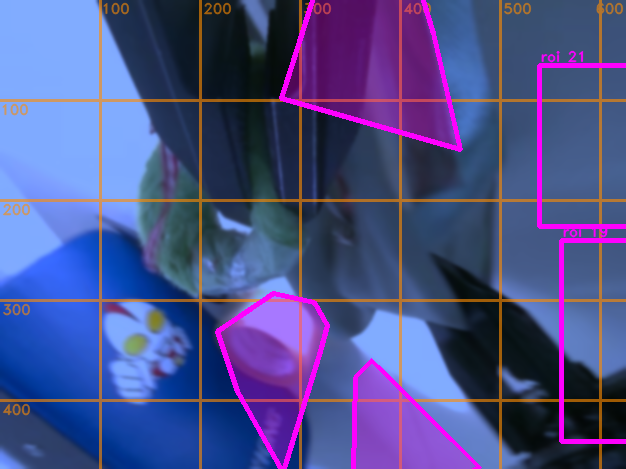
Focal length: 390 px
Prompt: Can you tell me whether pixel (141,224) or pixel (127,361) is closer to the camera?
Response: pixel (141,224)

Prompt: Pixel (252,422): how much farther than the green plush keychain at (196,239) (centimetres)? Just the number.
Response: 29.5

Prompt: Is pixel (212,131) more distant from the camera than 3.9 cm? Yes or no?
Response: yes

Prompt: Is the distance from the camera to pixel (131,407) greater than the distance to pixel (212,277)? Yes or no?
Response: yes

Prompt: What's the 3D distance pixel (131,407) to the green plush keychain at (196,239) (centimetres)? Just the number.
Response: 30.0

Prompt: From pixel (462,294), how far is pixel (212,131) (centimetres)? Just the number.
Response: 10.6

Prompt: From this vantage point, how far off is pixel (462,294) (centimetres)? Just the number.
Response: 13.4

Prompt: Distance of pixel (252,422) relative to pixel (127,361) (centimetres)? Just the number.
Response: 14.2

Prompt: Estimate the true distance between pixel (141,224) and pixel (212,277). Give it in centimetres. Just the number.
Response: 2.7

